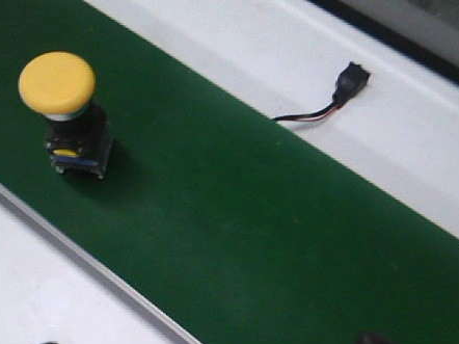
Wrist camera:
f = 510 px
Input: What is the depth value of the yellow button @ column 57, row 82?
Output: around 23.5 cm
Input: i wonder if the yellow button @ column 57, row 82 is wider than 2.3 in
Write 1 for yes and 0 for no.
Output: 0
